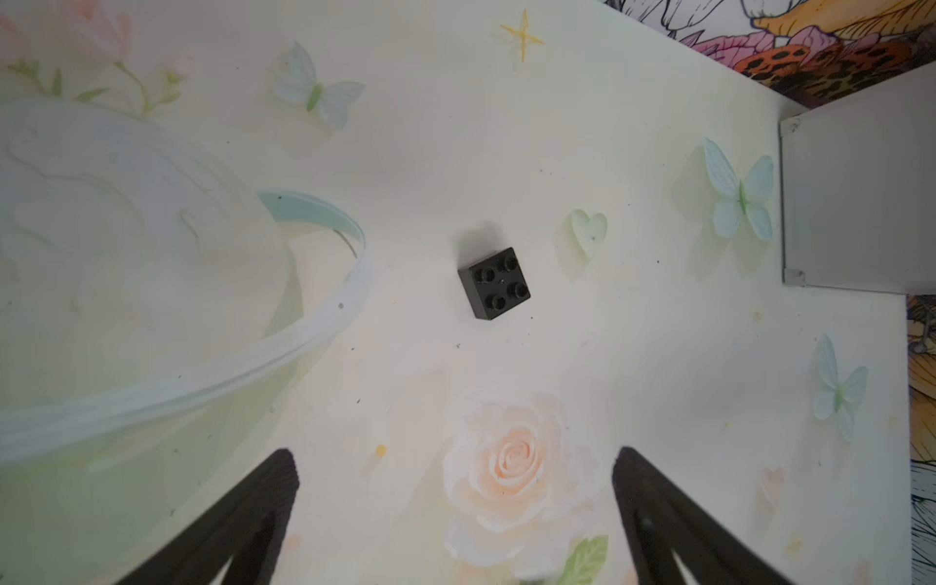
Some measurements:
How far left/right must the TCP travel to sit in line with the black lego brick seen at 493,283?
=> 21 millimetres to the right
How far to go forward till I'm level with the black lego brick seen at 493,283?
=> Approx. 112 millimetres
